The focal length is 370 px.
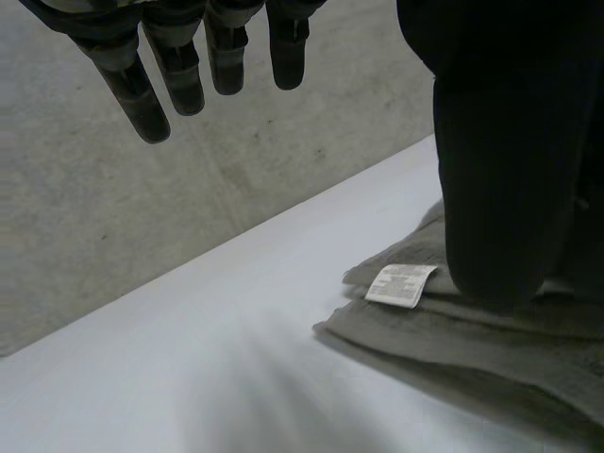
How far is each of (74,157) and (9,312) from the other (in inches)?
9.85

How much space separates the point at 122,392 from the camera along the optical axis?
14.86 inches

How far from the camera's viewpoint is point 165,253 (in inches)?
25.05

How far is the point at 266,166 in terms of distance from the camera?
0.701m

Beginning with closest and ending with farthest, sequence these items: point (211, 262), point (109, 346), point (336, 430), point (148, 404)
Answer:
1. point (336, 430)
2. point (148, 404)
3. point (109, 346)
4. point (211, 262)

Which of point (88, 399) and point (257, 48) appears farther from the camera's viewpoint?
point (257, 48)

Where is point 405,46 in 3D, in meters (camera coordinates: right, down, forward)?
(0.226, -0.404, 0.813)

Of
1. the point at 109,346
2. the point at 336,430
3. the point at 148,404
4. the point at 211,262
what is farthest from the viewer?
the point at 211,262

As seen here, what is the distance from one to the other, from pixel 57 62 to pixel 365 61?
1.818 feet

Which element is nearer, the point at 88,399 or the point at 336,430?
the point at 336,430

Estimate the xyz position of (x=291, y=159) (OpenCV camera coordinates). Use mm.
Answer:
(-23, -138, 723)

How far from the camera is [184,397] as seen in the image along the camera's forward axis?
13.30 inches

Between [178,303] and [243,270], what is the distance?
10.1 cm

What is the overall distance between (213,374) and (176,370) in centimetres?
5.4

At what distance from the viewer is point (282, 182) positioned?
28.35 inches

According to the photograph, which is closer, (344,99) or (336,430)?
(336,430)

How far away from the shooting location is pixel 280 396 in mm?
298

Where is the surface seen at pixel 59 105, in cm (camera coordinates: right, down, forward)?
(-35.8, -18.4, 54.1)

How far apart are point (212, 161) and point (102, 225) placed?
20.7 centimetres

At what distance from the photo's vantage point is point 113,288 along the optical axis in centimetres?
60.5

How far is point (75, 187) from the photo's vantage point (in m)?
0.564

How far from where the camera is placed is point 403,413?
245mm

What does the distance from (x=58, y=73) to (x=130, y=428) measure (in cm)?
50.1
